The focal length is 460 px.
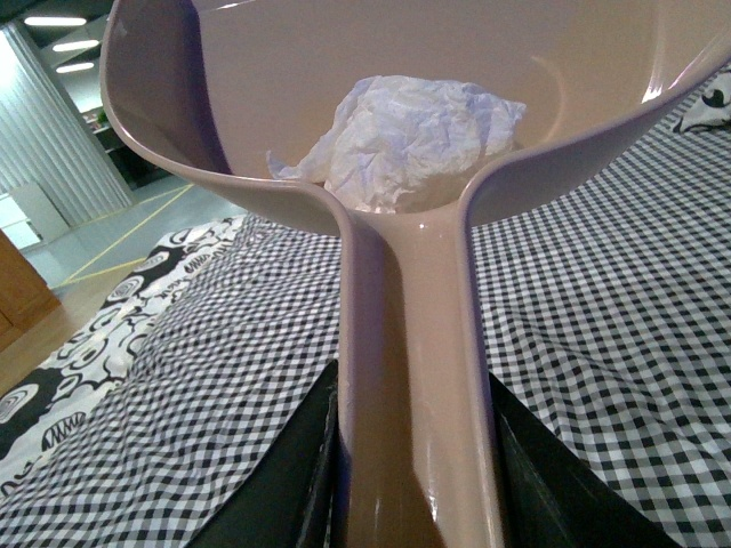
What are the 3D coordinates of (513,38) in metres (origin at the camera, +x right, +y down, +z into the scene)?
(0.059, -0.097, 0.180)

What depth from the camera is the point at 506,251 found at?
32.15 inches

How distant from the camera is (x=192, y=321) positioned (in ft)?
2.838

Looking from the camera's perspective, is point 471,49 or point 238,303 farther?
point 238,303

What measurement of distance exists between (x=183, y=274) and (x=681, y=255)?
115.6 centimetres

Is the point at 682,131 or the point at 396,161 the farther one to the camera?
the point at 682,131

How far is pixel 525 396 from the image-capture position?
1.737 feet

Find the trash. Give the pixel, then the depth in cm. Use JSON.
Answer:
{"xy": [400, 142], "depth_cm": 15.0}

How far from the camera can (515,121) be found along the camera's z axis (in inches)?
6.20

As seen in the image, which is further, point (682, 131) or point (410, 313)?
point (682, 131)

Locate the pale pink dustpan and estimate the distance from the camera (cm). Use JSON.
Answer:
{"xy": [411, 344], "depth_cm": 9.9}

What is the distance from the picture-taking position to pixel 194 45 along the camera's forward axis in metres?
0.216

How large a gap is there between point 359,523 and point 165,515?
0.031 meters

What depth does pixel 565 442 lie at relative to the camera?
464 millimetres

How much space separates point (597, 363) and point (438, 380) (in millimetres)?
520

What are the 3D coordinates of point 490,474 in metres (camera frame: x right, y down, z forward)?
(0.021, 0.033, 0.076)

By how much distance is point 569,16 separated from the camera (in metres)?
0.174

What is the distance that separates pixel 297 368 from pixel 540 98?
0.543 metres

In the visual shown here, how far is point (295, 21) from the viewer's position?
21.0 cm
